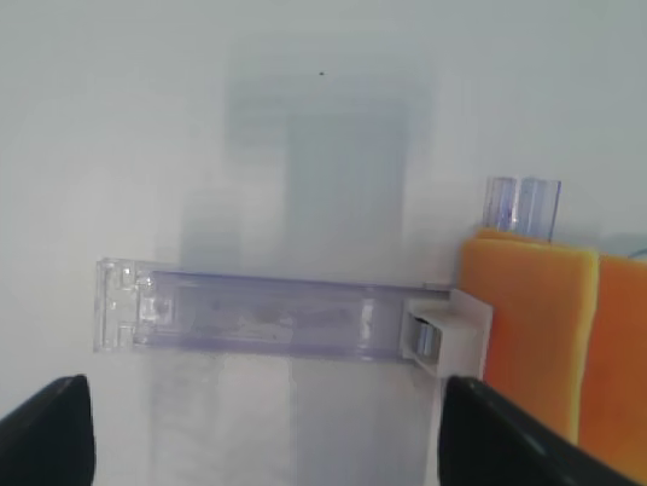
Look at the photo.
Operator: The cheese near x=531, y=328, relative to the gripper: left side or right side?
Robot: Right.
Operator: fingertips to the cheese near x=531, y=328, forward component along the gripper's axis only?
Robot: 6.6 cm.
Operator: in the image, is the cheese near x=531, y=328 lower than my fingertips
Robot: No.
